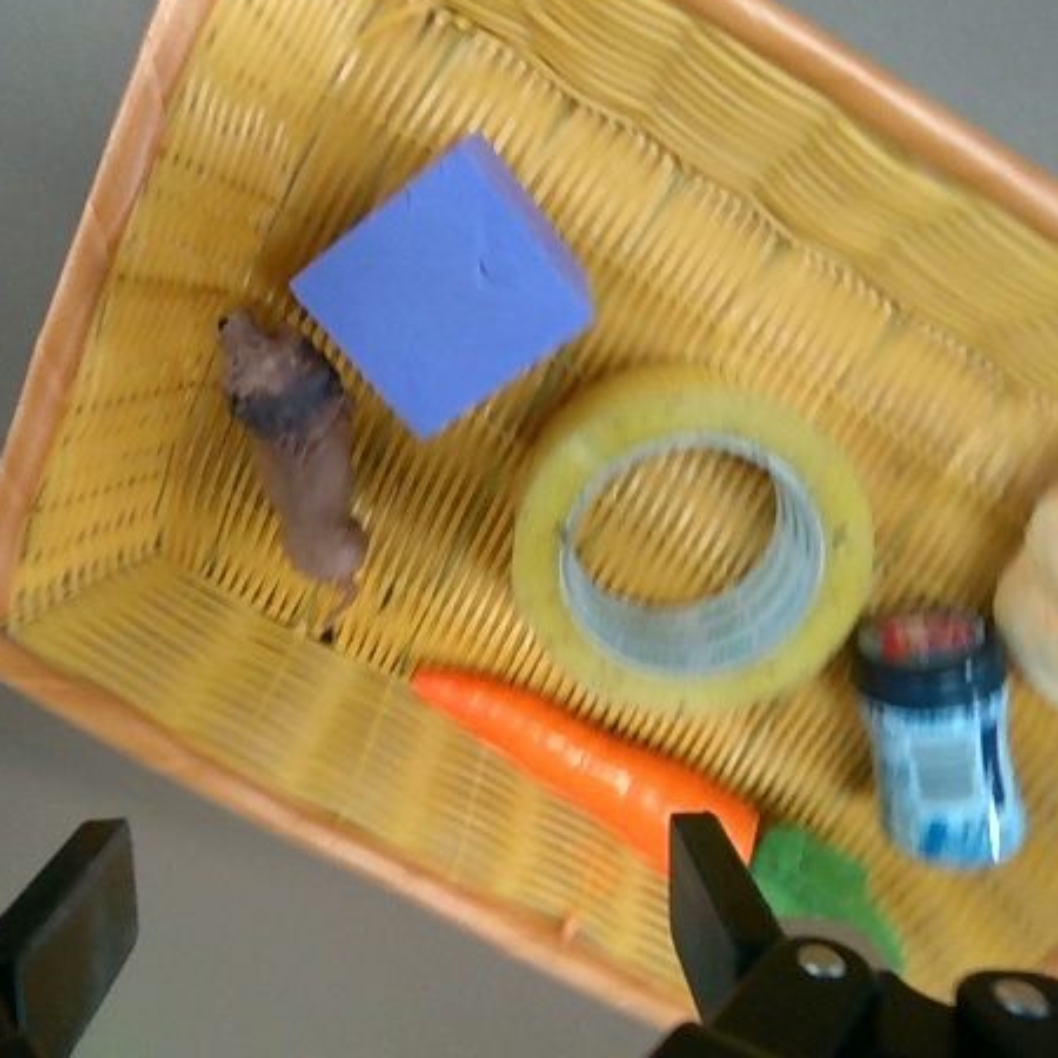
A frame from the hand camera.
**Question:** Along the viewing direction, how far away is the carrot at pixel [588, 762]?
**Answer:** around 34.2 cm

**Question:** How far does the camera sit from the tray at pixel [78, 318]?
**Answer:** around 25.8 cm

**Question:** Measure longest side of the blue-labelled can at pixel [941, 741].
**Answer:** around 8.9 cm

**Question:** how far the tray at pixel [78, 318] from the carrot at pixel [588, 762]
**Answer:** around 23.3 cm

